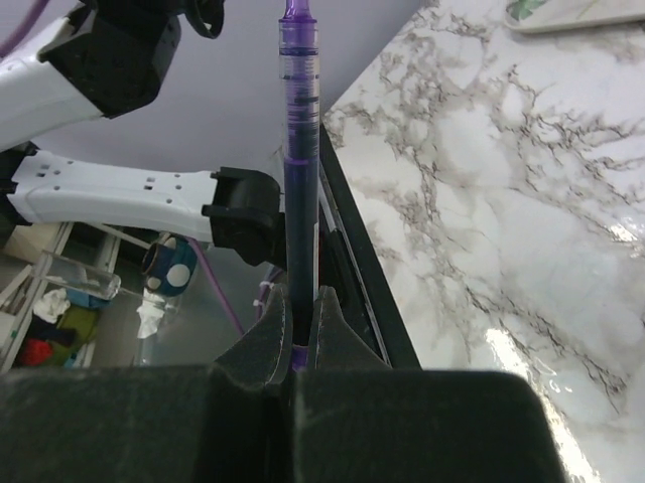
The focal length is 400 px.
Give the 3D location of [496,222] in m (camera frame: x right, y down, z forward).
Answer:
(0.144, -0.017, 0.331)

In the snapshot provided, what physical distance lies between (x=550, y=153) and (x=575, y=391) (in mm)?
185

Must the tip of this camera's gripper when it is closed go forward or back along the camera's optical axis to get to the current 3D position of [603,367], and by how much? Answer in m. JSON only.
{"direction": "forward", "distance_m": 0.088}

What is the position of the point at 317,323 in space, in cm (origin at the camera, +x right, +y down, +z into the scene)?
(-0.2, 2.1, 10.3)

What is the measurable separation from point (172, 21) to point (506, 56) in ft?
1.05

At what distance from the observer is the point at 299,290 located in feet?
0.40

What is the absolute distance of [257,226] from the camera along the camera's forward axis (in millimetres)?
406

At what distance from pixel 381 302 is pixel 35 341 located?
199.2 centimetres

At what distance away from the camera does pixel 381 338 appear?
1.232 ft

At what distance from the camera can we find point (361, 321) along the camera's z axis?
0.40 m

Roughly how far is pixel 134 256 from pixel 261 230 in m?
2.54

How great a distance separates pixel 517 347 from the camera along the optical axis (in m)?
0.28

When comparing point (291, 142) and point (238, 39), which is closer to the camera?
point (291, 142)

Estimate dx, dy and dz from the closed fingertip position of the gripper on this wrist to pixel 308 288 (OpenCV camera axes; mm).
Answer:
(1, -6, -27)

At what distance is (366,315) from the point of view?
40.2cm

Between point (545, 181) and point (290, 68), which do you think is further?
point (545, 181)

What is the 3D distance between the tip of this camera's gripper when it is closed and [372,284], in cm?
27.0

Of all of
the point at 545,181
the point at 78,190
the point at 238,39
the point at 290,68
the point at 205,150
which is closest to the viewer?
the point at 290,68

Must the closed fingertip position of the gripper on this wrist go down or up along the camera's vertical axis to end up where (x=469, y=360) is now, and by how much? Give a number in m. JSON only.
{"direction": "down", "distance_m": 0.070}

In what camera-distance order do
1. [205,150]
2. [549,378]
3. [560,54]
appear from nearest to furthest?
[549,378]
[560,54]
[205,150]

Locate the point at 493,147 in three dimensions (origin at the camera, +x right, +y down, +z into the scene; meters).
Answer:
(0.156, -0.090, 0.366)

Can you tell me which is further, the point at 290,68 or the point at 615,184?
the point at 615,184

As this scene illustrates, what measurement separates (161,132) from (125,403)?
0.70m

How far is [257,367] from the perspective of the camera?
75 mm

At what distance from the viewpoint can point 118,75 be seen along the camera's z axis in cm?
26.7

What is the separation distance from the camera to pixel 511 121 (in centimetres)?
36.3

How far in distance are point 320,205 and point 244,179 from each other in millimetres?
154
